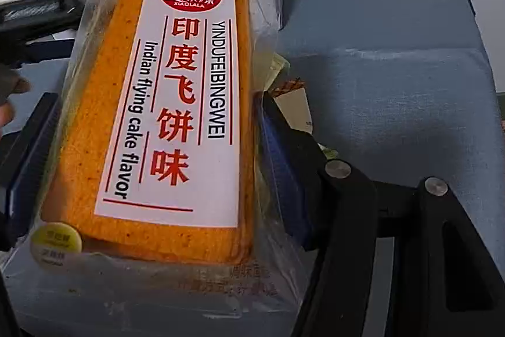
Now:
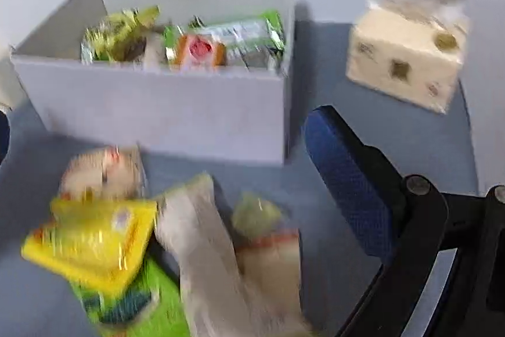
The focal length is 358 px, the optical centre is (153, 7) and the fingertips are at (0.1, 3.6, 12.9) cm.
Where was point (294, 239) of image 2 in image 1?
[300, 88]
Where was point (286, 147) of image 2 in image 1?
[281, 17]
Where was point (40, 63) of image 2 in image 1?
out of view
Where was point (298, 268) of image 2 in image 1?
[308, 111]
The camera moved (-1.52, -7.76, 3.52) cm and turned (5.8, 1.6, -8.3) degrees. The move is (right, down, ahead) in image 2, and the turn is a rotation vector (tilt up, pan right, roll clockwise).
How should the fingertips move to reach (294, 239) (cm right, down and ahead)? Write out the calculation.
Same point in image 1: (300, 88)
Lens distortion: too large to triangulate
Depth: about 22.0 cm
Right of the camera: about 11.0 cm
Down from the camera: about 18.1 cm
From the fingertips = (right, down, depth) - fingertips = (11.0, 18.1, 22.0) - (0.1, 3.6, 12.9) = (10.9, 14.5, 9.1) cm
Would closing now pinch that exact spot? no
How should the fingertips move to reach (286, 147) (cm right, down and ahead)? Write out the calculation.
Same point in image 1: (281, 17)
Lens distortion: too large to triangulate
Depth: about 30.1 cm
Right of the camera: about 12.5 cm
Down from the camera: about 13.2 cm
From the fingertips = (right, down, depth) - fingertips = (12.5, 13.2, 30.1) - (0.1, 3.6, 12.9) = (12.4, 9.6, 17.2) cm
Would closing now pinch that exact spot? no
